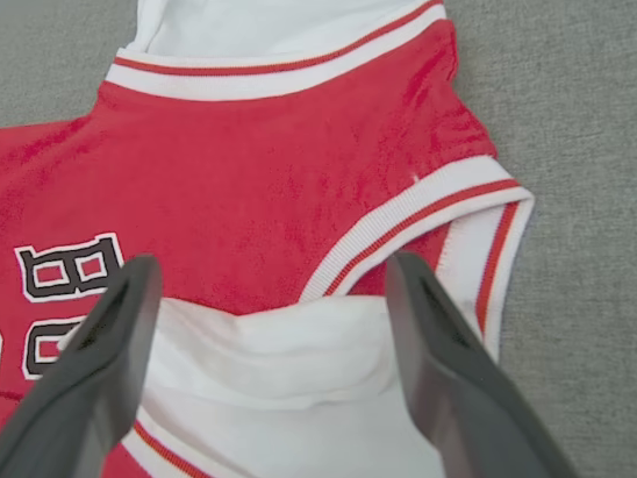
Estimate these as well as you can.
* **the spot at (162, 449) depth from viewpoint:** 18.0 centimetres
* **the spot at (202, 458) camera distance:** 17.5 centimetres
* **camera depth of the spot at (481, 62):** 20.4 centimetres
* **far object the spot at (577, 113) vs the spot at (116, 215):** the spot at (116, 215)
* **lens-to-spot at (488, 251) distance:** 17.7 centimetres
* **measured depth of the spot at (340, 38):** 21.7 centimetres
